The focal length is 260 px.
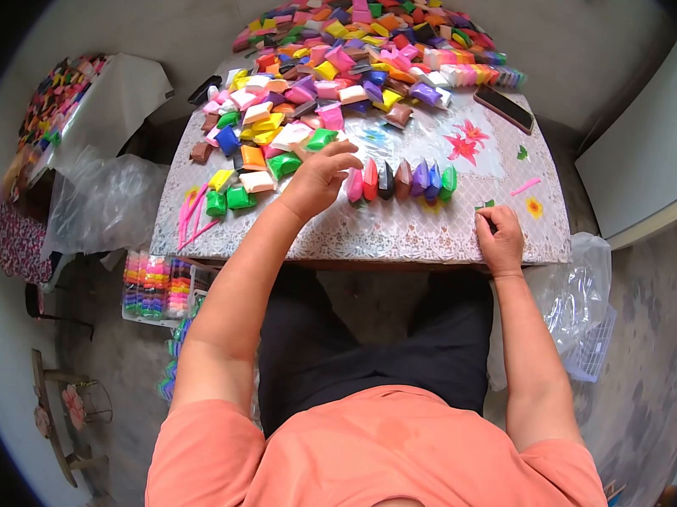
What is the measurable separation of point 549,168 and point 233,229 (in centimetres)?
71.7

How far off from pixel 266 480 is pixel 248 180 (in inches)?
17.51

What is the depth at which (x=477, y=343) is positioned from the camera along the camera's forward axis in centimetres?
43.3

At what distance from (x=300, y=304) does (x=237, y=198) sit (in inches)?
10.86

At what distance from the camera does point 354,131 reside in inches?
19.56

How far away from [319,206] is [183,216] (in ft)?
1.103

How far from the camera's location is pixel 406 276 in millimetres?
997

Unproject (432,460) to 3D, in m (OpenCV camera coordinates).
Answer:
(0.084, 0.192, 0.173)

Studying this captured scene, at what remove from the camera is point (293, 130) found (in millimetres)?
456

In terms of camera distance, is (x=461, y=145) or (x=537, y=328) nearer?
(x=537, y=328)

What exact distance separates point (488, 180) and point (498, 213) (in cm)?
10.9

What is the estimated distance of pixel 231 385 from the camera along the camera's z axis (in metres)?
0.233

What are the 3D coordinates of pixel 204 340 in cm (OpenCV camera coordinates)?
(-15.0, 9.5, 25.2)

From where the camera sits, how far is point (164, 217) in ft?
1.614

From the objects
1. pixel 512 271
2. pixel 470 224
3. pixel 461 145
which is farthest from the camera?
pixel 461 145

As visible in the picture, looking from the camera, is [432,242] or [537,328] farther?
[432,242]

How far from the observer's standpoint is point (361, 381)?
1.352 feet

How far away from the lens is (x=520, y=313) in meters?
0.316

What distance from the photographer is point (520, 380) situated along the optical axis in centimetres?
25.3

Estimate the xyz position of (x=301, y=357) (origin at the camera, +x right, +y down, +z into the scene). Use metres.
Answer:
(-0.072, 0.196, 0.460)

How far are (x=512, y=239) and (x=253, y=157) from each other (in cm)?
48.6

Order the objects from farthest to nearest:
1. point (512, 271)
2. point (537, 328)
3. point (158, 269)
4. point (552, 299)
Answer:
1. point (158, 269)
2. point (552, 299)
3. point (512, 271)
4. point (537, 328)

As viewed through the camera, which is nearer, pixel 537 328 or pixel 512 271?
pixel 537 328
